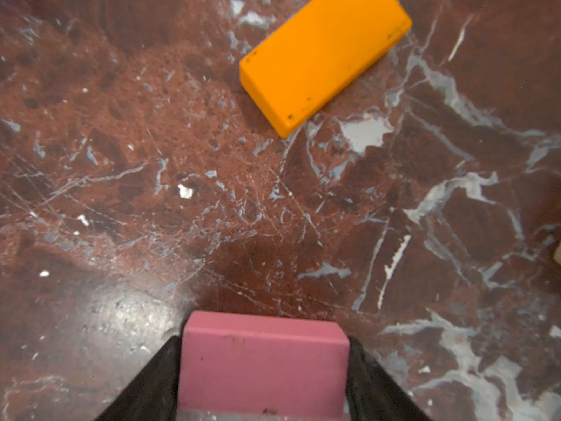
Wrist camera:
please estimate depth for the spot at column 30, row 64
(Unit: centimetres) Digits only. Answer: 8.6
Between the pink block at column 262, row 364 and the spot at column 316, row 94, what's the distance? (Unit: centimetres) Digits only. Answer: 9.3
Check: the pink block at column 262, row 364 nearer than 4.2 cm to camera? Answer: nope
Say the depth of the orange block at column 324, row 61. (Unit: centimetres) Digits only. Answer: 8.6
